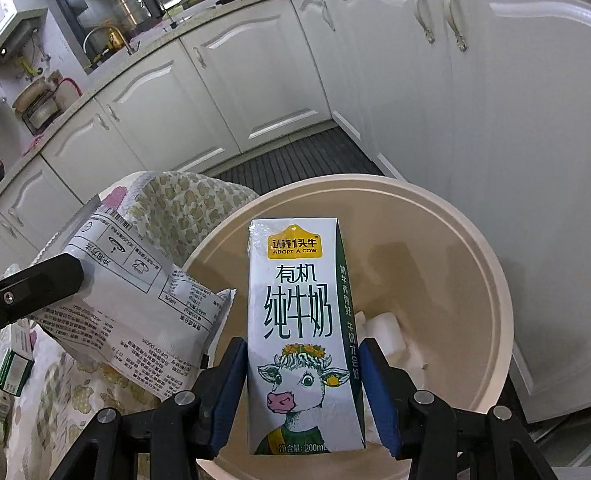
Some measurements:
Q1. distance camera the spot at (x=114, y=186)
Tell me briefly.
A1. From where the picture was taken, the spot at (x=114, y=186) is about 30.8 centimeters away.

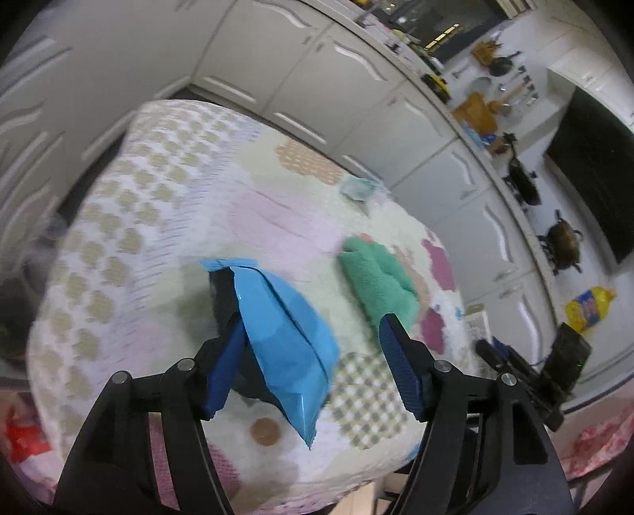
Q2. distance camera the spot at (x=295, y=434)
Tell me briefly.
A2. From where the picture was taken, the spot at (x=295, y=434) is about 14.7 centimeters away.

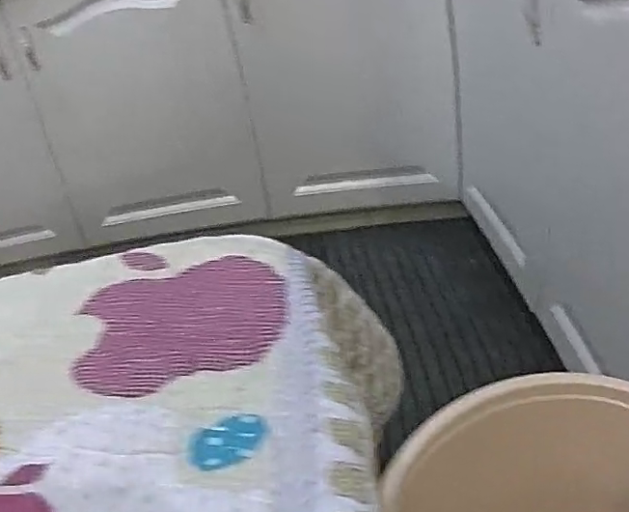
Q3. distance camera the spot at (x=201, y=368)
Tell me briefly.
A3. From where the picture was taken, the spot at (x=201, y=368) is about 28.7 centimeters away.

